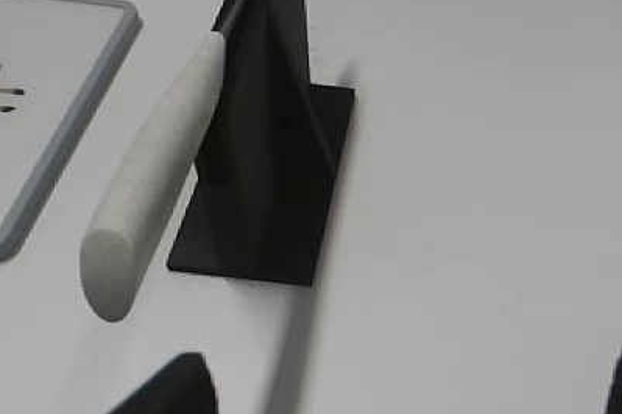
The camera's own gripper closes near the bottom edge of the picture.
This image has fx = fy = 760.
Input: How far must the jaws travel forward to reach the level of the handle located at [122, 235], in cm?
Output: 12.8 centimetres
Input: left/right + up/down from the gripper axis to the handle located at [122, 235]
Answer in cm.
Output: left: 9.2 centimetres and down: 2.5 centimetres
